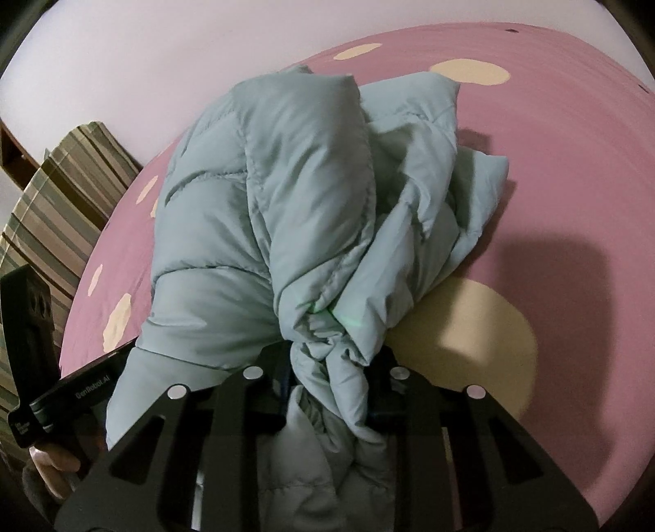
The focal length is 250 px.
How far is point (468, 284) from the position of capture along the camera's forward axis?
4.21 inches

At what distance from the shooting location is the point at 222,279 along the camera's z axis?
0.11m

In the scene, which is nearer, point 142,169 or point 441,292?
point 441,292

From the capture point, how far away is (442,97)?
100 millimetres

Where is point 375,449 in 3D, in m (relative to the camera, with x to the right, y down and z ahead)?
(0.017, 0.060, 0.067)

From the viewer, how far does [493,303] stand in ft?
0.32

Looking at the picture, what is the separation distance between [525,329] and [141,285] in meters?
0.37

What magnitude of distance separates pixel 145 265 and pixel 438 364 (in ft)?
1.15

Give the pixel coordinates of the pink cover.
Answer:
(573, 184)

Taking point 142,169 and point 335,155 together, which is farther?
point 142,169

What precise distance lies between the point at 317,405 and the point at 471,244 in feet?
0.33

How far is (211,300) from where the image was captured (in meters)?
0.10

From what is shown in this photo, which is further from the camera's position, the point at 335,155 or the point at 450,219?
the point at 450,219

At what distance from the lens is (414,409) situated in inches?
2.37

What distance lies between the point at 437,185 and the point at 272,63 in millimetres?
755

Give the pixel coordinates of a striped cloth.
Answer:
[62,197]

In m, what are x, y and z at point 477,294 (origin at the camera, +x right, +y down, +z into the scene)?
(0.072, 0.013, 0.103)

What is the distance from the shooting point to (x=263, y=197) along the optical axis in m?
0.09

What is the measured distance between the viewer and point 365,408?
0.07 meters
